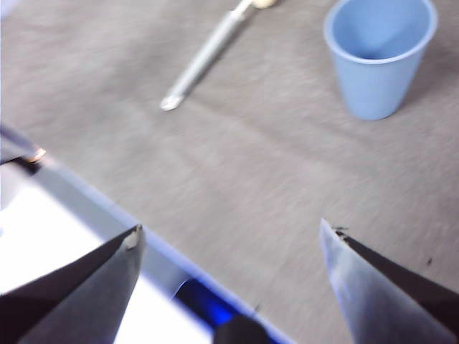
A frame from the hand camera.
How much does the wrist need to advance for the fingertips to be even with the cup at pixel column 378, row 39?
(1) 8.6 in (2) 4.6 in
(1) 8.6 in
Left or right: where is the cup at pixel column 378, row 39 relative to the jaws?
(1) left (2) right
(2) right
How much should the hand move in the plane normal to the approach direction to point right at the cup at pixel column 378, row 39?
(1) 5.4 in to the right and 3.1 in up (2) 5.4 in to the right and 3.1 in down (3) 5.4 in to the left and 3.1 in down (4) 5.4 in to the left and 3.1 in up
(1) 5.4 in to the right and 3.1 in up
